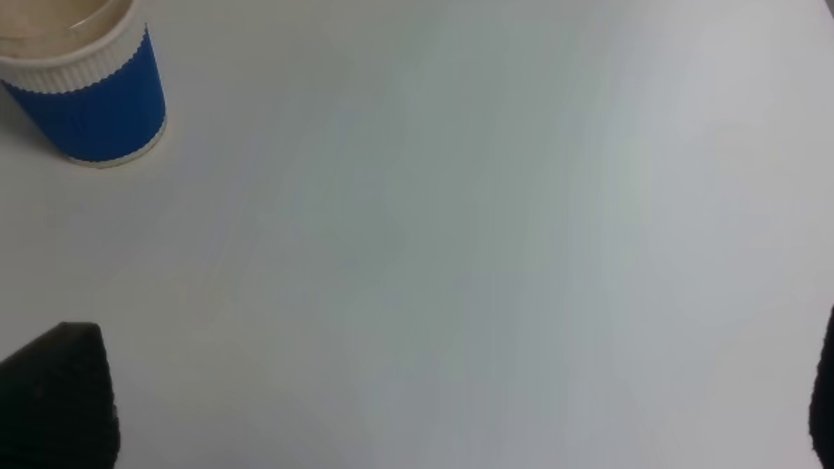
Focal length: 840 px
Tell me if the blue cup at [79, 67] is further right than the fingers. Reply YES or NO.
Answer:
NO.
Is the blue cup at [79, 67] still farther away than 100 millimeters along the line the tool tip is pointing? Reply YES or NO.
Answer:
YES.
